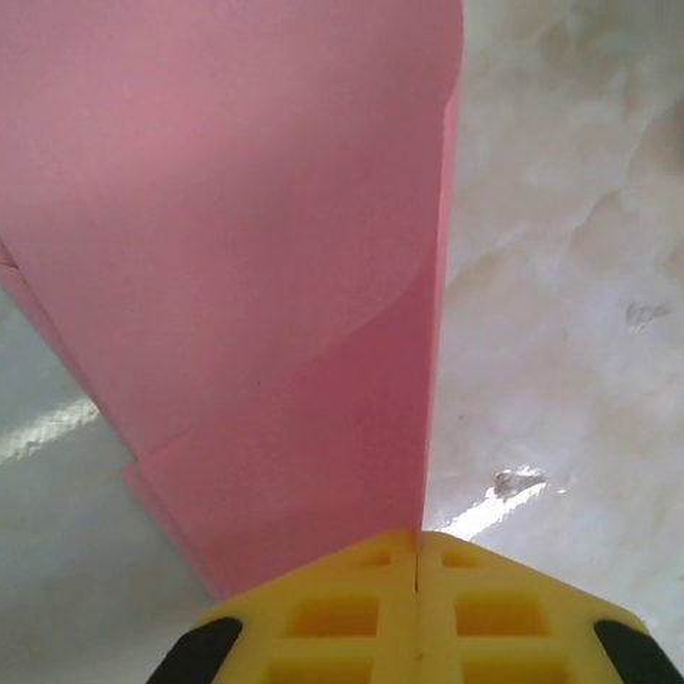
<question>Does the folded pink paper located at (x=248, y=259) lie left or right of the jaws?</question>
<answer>left</answer>
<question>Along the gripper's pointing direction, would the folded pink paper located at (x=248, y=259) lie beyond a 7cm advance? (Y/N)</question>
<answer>N</answer>
